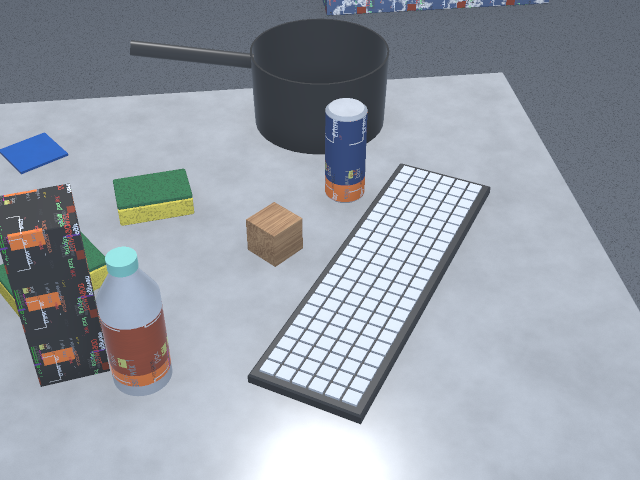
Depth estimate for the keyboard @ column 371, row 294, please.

102.6 centimetres.

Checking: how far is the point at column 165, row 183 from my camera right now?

116.7 centimetres.

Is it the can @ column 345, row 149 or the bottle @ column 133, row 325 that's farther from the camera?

The can.

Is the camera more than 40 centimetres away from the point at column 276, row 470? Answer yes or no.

Yes.

